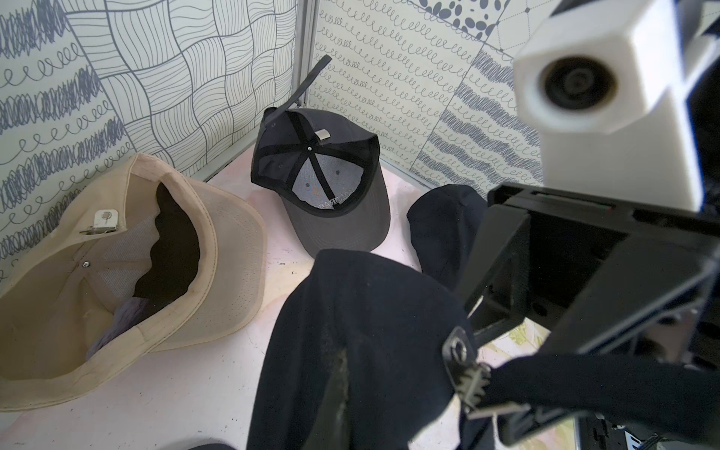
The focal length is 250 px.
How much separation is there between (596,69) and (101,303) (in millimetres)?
453

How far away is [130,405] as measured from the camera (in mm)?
274

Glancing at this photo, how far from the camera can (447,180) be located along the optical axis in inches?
25.35

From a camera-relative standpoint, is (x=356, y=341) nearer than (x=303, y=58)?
Yes

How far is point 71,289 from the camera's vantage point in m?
0.291

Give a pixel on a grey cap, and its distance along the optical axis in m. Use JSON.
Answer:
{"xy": [342, 225], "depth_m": 0.434}

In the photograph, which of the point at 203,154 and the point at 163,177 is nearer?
the point at 163,177

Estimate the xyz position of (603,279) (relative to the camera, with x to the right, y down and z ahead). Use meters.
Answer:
(0.088, 0.020, 0.089)

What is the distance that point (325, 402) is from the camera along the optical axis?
7.0 cm

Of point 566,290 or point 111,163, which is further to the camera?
point 111,163

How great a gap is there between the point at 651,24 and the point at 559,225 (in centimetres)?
7.4

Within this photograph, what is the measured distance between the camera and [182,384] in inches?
11.59

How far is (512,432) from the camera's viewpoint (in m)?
0.082

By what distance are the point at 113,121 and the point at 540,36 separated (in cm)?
40.9

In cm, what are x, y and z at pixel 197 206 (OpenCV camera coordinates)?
(-19.7, -1.5, 31.6)

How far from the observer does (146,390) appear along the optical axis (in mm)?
283

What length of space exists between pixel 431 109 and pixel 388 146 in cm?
14.2

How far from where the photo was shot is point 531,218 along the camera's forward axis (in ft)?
0.410
